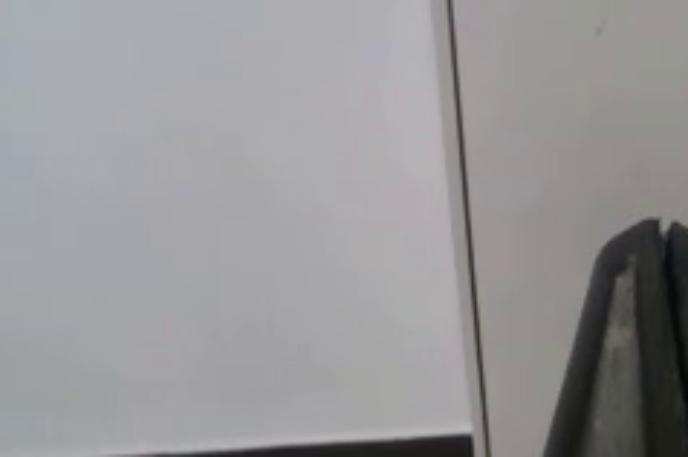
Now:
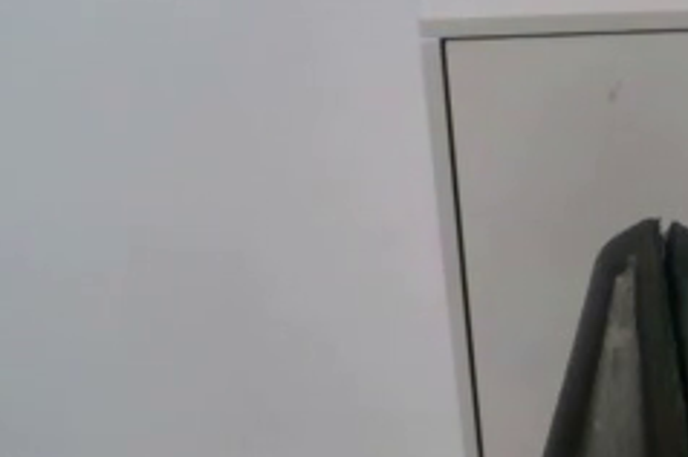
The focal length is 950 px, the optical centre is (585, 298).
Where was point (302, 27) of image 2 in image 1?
out of view
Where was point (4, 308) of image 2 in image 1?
[36, 255]
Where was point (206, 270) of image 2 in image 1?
[225, 220]
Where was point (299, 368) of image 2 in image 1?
[310, 317]
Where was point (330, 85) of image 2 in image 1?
[343, 43]
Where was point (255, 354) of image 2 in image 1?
[270, 302]
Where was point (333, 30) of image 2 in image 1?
out of view
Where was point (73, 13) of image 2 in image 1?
out of view
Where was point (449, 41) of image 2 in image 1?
out of view
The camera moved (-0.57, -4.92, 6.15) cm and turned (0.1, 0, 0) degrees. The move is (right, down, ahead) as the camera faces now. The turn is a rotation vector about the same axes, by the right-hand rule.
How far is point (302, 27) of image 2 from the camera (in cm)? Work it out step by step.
Match in image 1: out of view, so can't triangulate
Estimated depth ≈ 72.5 cm
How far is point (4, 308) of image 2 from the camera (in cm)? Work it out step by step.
Match in image 1: (36, 255)
Lens distortion: small
With the camera's turn undone = (36, 255) rotated by (-0.1, 0, 0) degrees = (36, 257)
Shift in y = 257 - 308 = -51 px
Pixels from centre = 257 - 298 = -41 px
Depth = (focal length * move down - pixels from centre * move ahead) / shift = (950 * (-4.92) - (-41) * 6.15) / (-51) = (-4674 - (-252.15)) / (-51) = -4421.85 / (-51) = 86.7 cm
